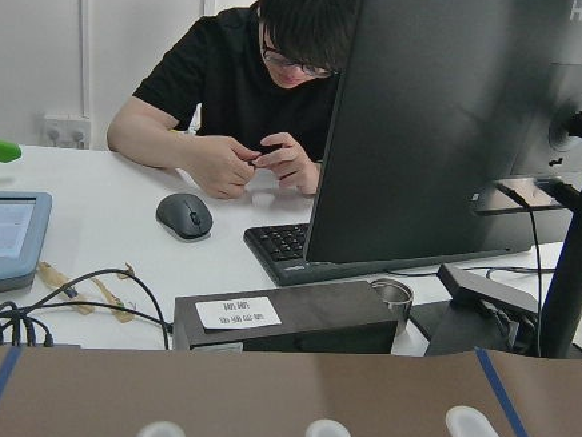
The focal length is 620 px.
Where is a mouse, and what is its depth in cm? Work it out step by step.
Pixel: (180, 213)
Endpoints: (172, 232), (200, 198)
Span in the image = √((200 - 172)² + (232 - 198)²) = 44 px
Physical span ≈ 6.8 cm
Depth = focal length × physical span / span in the image = 620 × 6.8 / 44 = 95.8 cm
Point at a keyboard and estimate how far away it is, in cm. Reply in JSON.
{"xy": [275, 246], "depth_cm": 87.4}
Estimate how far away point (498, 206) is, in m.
0.664
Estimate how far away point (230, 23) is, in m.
1.234
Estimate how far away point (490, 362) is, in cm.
55.1
